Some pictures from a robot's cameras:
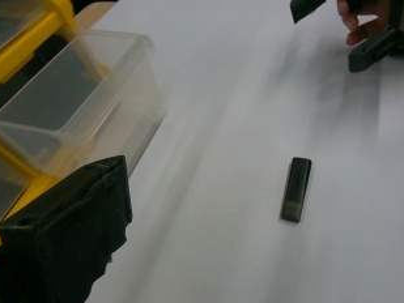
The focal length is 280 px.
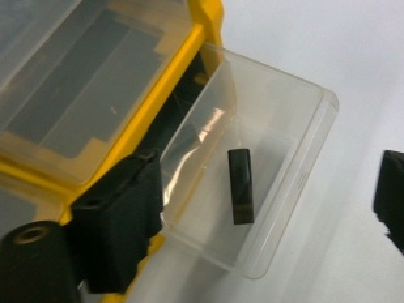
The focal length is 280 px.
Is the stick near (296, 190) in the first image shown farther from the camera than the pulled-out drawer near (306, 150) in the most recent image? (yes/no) yes
